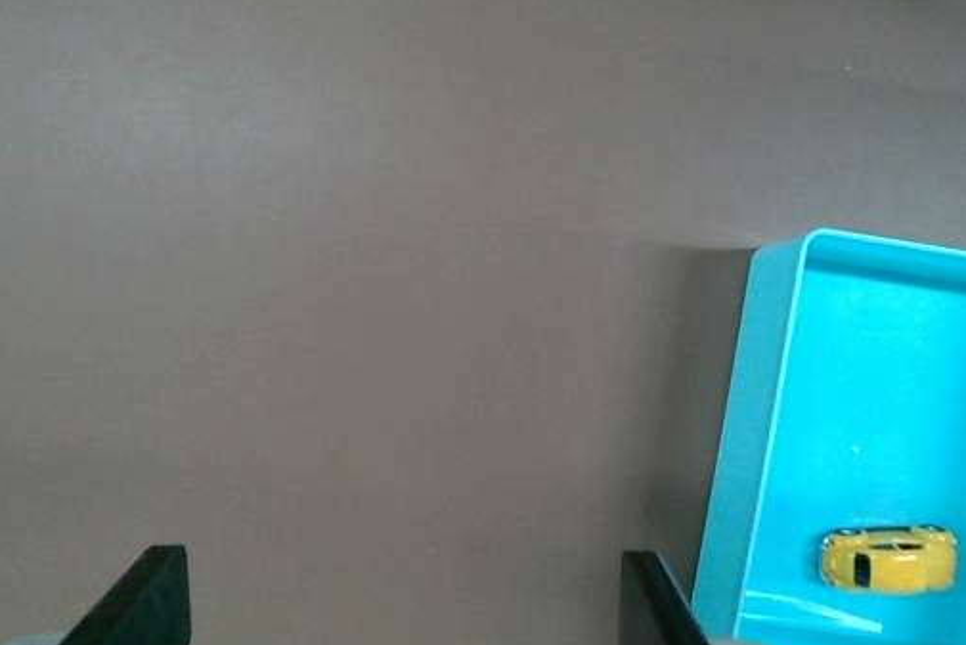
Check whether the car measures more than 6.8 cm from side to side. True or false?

false

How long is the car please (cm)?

10.4 cm

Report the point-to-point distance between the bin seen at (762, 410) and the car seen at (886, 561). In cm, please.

18.0 cm

